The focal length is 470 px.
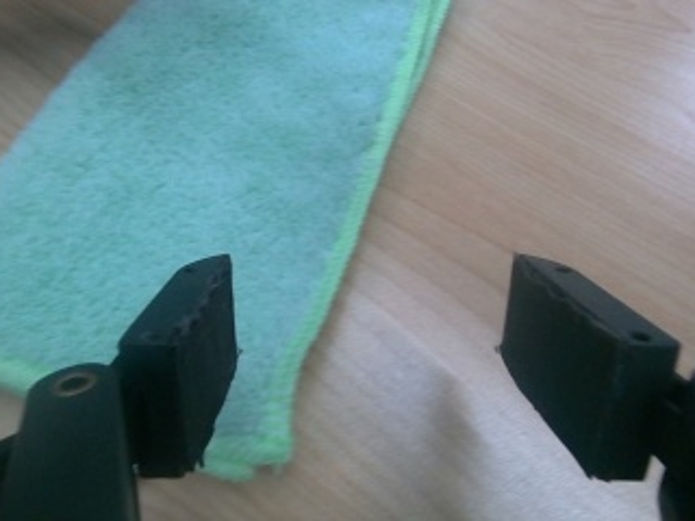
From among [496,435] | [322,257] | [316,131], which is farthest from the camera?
[316,131]

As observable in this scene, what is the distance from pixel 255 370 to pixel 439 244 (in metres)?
0.07

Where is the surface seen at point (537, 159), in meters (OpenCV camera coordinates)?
(0.070, -0.037, 0.176)

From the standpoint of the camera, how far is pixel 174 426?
0.221 feet

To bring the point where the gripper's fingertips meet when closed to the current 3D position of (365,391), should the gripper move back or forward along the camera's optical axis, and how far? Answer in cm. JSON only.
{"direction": "forward", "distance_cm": 2.3}

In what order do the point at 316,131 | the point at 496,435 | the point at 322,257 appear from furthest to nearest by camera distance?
the point at 316,131
the point at 322,257
the point at 496,435

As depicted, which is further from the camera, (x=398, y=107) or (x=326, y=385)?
(x=398, y=107)

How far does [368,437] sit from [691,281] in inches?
4.47

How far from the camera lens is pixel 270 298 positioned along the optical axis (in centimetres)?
14.9

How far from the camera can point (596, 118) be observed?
18.6 centimetres

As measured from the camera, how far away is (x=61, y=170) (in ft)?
0.54

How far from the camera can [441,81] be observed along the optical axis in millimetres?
196

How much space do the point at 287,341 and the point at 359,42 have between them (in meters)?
0.13

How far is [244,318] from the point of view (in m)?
0.14

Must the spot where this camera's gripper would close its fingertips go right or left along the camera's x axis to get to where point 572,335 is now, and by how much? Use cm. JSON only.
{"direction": "right", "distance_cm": 3.3}

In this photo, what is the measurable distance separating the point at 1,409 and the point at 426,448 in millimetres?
122

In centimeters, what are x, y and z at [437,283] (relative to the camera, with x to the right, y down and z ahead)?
(2.8, 0.7, 15.1)

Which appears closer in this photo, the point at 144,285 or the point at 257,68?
the point at 144,285

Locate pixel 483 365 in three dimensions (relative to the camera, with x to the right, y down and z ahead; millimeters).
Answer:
(39, 31, 139)

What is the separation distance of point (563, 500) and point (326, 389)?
2.65 inches

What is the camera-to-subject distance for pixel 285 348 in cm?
14.1

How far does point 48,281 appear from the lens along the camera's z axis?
146 millimetres

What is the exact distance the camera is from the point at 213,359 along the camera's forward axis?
81 millimetres

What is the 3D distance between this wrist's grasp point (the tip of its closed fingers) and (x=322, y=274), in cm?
4.2

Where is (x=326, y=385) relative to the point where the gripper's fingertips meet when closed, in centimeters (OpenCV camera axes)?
(-1.0, 3.0, 2.3)

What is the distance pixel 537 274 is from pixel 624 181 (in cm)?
10.6
